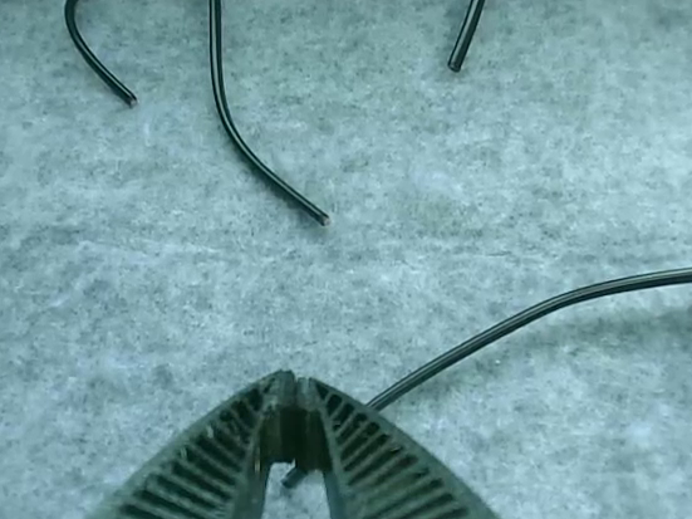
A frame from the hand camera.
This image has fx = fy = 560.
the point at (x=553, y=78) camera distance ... 200mm
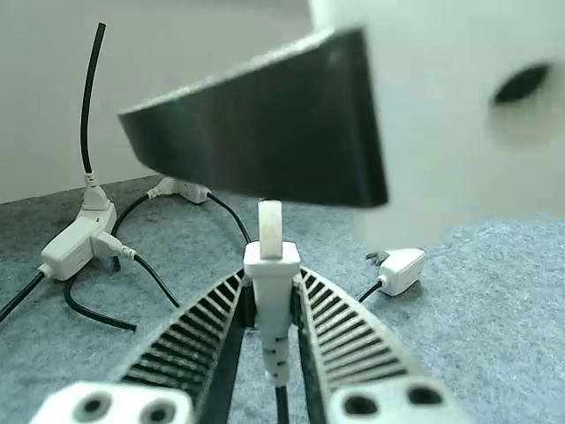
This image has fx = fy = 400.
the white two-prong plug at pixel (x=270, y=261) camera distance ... 116mm
